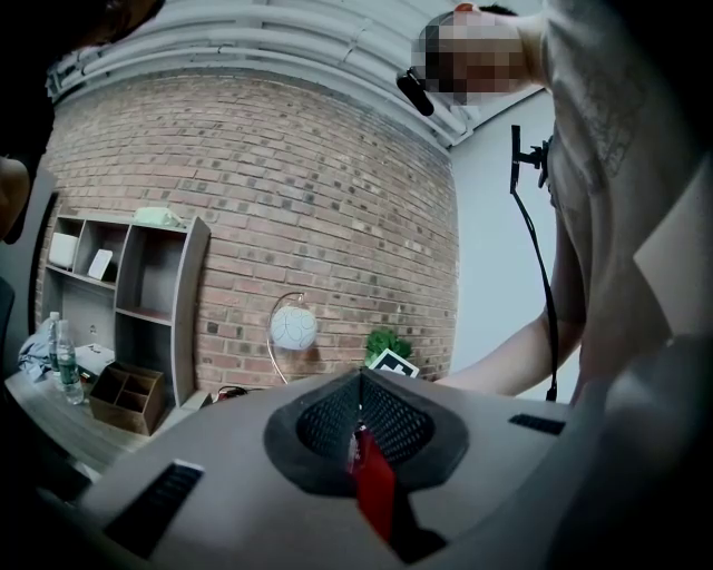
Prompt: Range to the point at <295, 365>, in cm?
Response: ~61.6 centimeters

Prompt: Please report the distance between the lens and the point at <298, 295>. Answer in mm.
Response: ~641 millimeters

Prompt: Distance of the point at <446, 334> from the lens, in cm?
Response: ~101.1 centimeters

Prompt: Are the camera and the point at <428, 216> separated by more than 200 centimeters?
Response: no

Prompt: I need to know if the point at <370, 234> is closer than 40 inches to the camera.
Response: yes

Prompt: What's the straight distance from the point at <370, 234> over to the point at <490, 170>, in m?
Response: ~1.159 meters

